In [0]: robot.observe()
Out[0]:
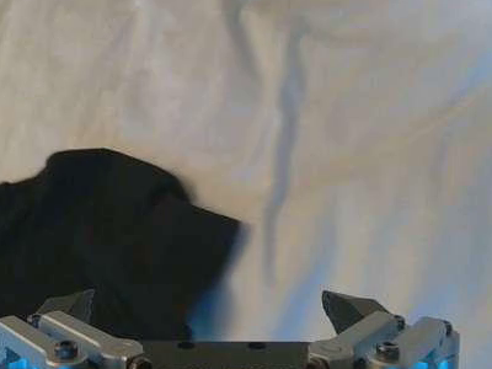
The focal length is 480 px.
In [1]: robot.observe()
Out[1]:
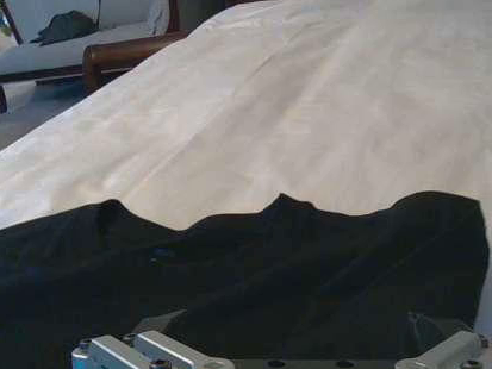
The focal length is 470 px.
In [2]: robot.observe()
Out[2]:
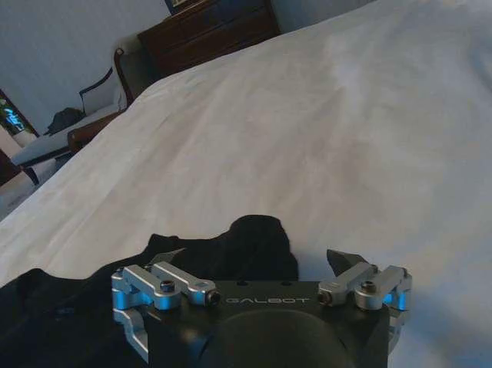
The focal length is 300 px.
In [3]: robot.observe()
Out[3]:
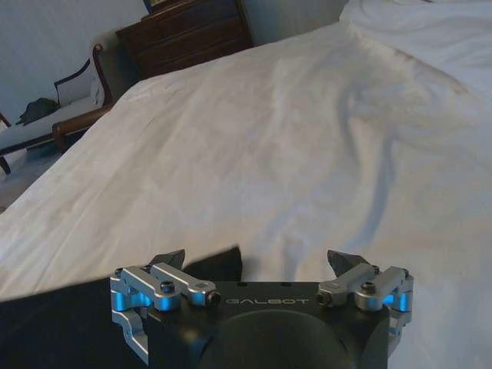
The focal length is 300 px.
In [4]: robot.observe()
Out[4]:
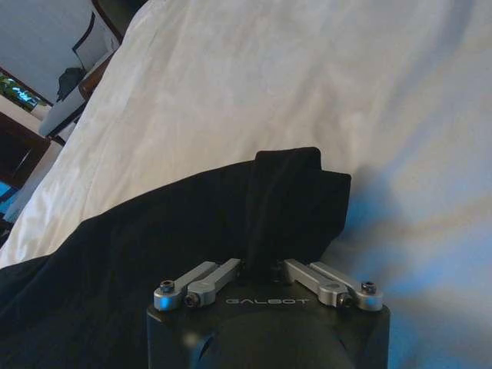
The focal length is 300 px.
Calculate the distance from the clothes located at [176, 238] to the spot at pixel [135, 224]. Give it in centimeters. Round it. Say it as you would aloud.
six centimetres
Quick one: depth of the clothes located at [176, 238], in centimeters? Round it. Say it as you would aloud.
twenty-six centimetres
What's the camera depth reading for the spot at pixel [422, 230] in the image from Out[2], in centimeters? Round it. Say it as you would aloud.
twenty-one centimetres
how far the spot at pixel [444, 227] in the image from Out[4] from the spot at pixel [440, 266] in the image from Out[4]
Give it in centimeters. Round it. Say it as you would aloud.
two centimetres
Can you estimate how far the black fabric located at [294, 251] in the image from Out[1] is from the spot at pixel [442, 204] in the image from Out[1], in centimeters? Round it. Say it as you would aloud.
ten centimetres
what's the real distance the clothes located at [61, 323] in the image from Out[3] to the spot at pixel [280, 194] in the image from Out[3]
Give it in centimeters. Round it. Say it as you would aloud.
thirty-three centimetres
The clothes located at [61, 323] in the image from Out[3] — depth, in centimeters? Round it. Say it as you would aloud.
thirty-seven centimetres
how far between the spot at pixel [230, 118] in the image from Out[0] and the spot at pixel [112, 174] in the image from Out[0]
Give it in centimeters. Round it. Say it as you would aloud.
fourteen centimetres
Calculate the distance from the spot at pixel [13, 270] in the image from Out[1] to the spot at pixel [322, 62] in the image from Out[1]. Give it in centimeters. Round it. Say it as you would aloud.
fifty-four centimetres
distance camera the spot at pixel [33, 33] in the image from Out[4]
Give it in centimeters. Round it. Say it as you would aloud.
three hundred twenty-nine centimetres
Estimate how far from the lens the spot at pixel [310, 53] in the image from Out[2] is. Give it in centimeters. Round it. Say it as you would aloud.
seventy-two centimetres
